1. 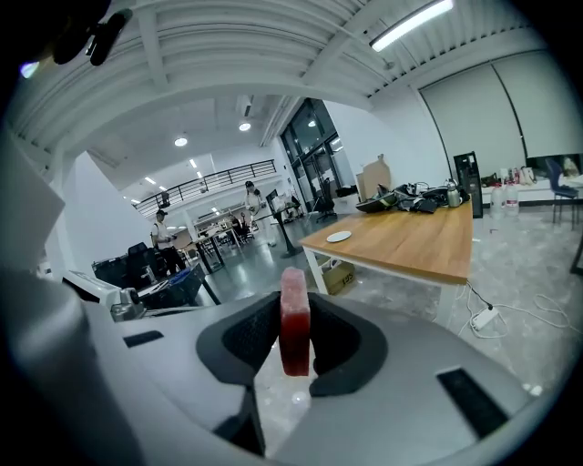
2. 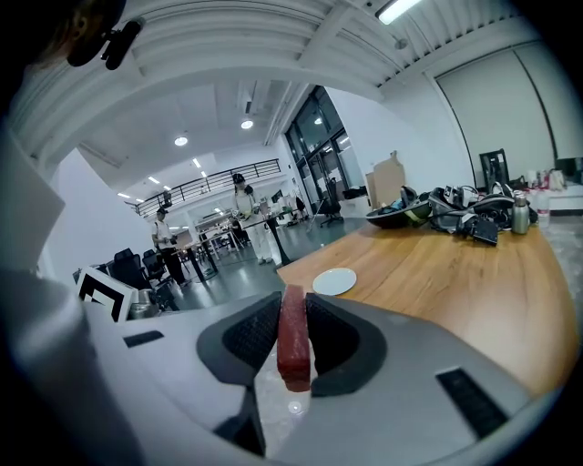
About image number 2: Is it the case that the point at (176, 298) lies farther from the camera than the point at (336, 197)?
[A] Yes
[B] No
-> B
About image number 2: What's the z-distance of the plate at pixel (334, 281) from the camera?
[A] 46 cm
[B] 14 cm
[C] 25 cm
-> A
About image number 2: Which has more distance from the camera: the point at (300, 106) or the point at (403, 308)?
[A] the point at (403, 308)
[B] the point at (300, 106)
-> B
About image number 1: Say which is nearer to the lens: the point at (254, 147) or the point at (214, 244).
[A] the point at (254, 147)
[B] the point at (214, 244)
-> B
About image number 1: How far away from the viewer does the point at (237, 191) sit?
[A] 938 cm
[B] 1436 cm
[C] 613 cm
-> C
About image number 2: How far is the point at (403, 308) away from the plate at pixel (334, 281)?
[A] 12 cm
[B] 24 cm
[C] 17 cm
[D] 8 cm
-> B
